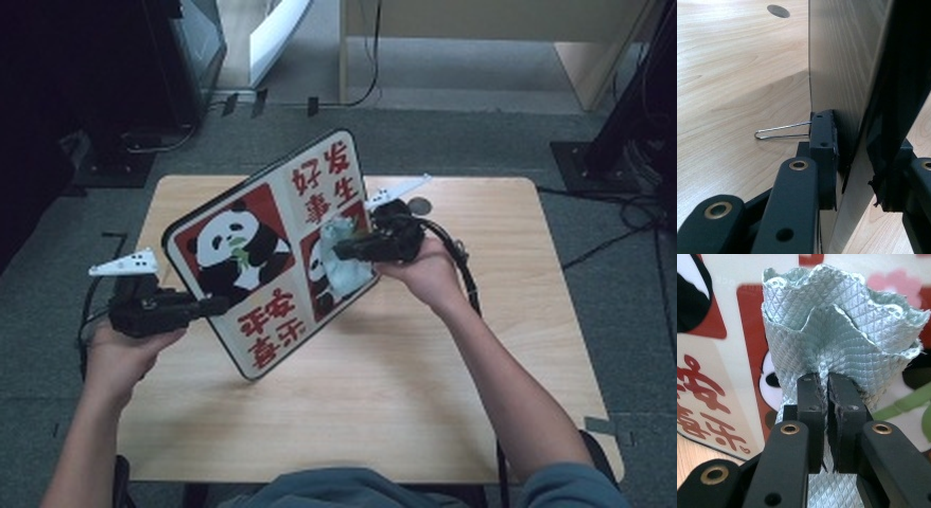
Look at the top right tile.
[request] What's the range from the camera to the board located at <845, 79>?
[reply] 8.4 centimetres
[request] What's the range from the camera to the point at <766, 184>?
[reply] 25.0 centimetres
[request] What's the range from the camera to the point at <857, 213>?
[reply] 9.7 centimetres
[request] What's the range from the camera to the point at <858, 233>?
[reply] 24.1 centimetres
[request] What's the range from the camera to the point at <789, 60>?
[reply] 39.7 centimetres
